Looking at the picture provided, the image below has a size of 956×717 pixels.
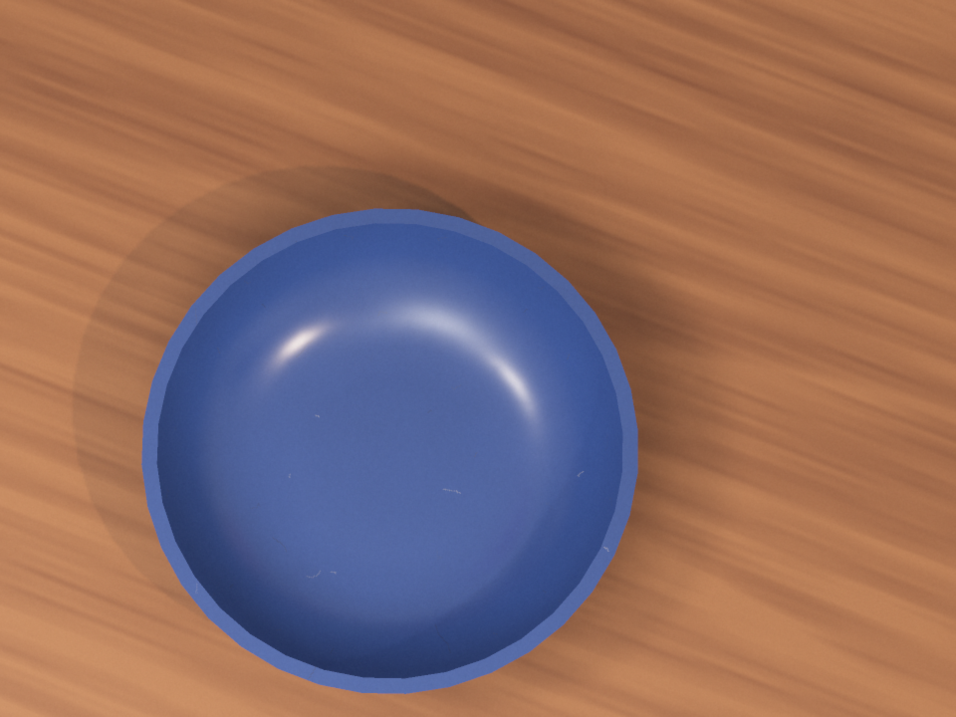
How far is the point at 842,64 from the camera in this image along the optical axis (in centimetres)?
84.2

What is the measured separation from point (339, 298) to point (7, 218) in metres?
0.071

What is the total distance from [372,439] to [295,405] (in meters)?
0.017

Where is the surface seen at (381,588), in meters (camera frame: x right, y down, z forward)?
(-0.019, 0.046, 0.813)

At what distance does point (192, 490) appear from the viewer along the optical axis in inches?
31.81

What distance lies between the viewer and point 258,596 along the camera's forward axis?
0.805m

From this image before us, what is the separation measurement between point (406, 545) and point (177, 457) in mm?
49

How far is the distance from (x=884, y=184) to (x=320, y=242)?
11.8 centimetres

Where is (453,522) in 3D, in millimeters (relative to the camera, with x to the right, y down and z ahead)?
(-5, 33, 816)

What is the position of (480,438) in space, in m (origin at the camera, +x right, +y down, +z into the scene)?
(0.001, 0.016, 0.820)

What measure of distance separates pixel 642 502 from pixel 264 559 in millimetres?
77

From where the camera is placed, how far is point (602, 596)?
816 millimetres

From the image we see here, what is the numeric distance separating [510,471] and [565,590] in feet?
0.106

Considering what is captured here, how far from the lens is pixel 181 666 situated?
81.3 cm

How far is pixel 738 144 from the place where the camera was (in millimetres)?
838

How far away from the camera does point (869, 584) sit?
817 mm

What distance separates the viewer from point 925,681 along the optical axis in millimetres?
812

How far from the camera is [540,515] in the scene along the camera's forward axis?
81.4 centimetres
